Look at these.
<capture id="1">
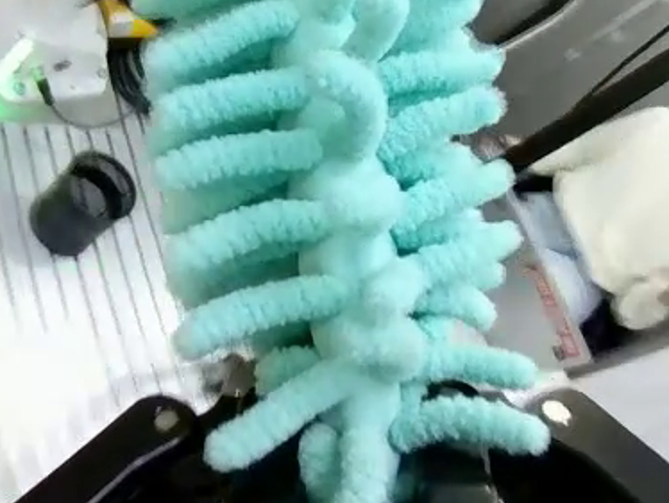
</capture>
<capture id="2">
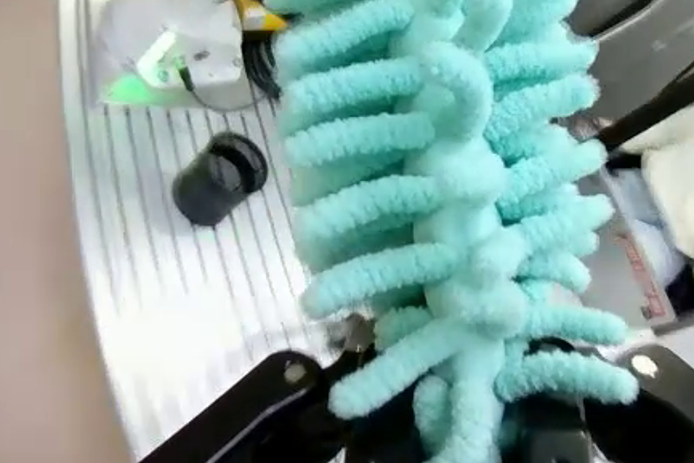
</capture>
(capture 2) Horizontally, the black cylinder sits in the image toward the left.
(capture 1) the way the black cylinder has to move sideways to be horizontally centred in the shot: right.
